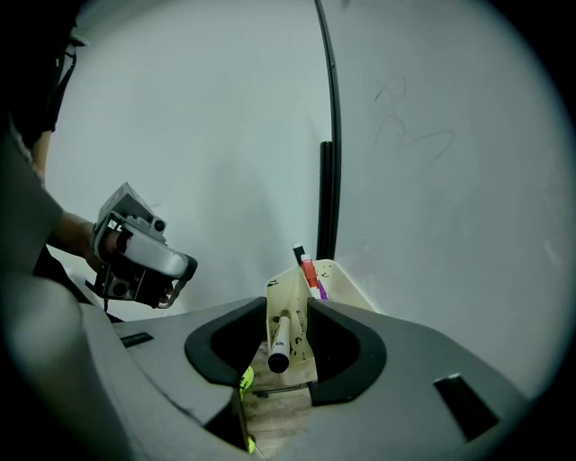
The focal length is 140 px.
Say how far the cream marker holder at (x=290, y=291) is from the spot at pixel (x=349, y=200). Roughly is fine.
15 cm

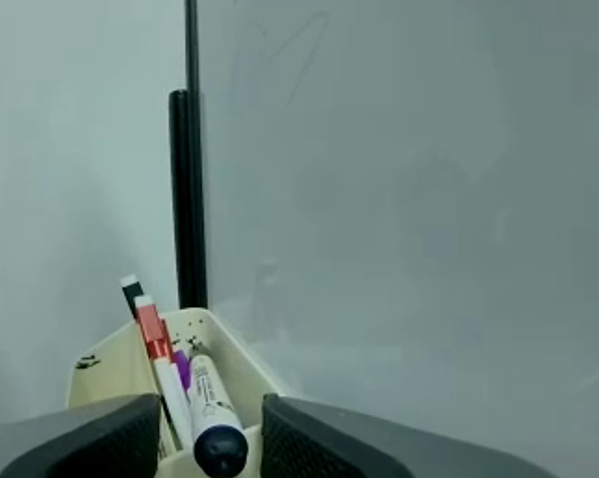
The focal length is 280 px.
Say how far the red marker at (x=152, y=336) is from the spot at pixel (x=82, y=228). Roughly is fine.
49 cm

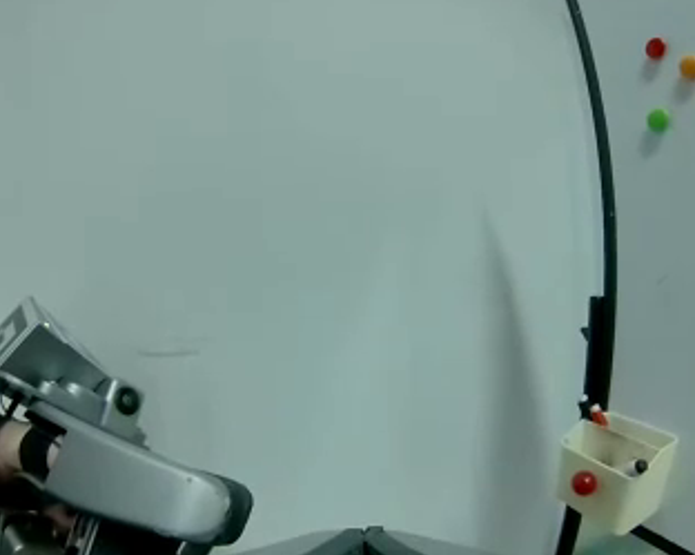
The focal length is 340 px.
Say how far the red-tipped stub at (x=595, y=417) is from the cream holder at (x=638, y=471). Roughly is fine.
11 cm

